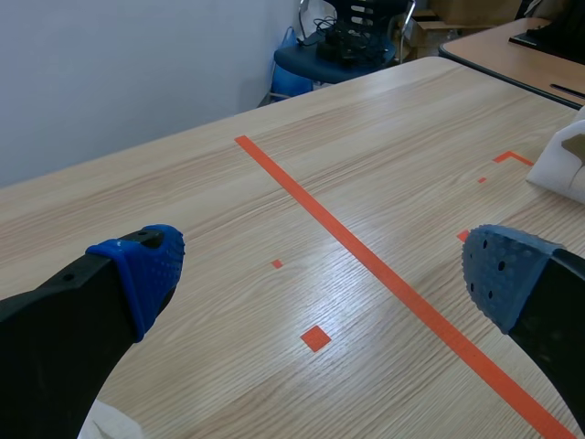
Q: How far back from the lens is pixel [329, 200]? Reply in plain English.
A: 442 mm, roughly.
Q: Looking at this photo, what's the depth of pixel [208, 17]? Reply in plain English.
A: Maybe 1267 mm.
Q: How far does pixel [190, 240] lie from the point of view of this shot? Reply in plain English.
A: Pixel [190, 240] sits about 393 mm away.
